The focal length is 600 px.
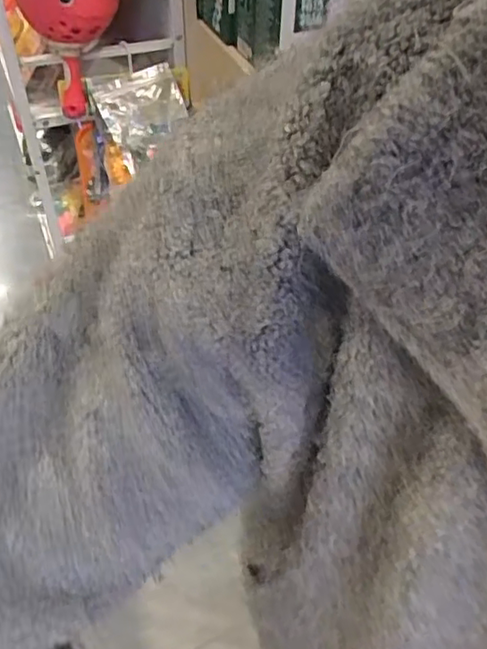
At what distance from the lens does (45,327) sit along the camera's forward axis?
318mm

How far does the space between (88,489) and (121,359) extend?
81 millimetres

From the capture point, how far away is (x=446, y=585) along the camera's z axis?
0.25 meters

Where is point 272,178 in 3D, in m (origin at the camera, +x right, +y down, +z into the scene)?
(0.011, -0.057, 0.229)

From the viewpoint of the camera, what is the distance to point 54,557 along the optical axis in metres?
0.33

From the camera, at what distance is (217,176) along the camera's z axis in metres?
0.26

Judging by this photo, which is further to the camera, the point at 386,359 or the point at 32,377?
the point at 32,377

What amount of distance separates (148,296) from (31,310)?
0.312 feet

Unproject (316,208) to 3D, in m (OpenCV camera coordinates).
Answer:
(0.025, -0.040, 0.204)

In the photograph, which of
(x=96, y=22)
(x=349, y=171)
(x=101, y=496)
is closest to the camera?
(x=349, y=171)

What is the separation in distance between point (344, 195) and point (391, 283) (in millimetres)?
34

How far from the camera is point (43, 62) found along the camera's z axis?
921mm

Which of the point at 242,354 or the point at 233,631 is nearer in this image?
the point at 242,354

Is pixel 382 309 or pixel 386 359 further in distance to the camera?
pixel 386 359

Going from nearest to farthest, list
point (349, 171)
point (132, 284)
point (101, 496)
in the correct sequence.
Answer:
point (349, 171), point (132, 284), point (101, 496)

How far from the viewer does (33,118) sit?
997mm

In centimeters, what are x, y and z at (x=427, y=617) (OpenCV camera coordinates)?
(7.7, 12.2, 25.9)

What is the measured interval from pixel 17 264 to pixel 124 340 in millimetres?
1669

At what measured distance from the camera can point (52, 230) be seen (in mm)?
1244

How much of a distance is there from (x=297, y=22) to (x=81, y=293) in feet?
1.88

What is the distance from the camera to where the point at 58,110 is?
3.292ft

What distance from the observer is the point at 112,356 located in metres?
0.28

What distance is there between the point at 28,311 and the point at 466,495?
22.6 centimetres
